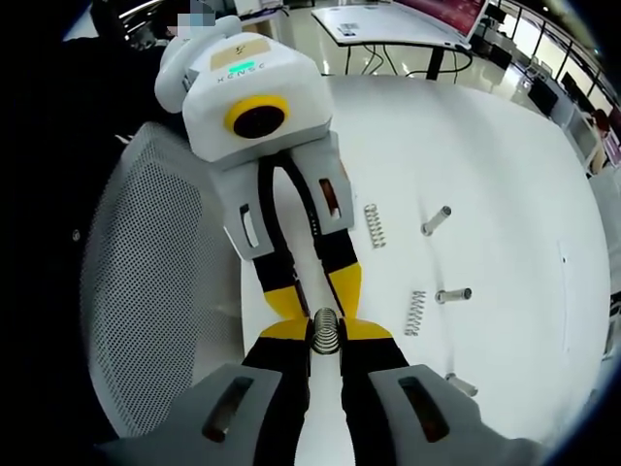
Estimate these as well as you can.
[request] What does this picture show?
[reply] Two grippers with yellow-and-black fingertips meet around a metal spring over a white table, with more springs and metal pins lying or standing nearby.
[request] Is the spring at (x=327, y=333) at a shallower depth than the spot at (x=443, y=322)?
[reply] Yes.
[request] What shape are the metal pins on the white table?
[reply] Cylindrical
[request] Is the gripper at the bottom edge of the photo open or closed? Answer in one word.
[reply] Closed
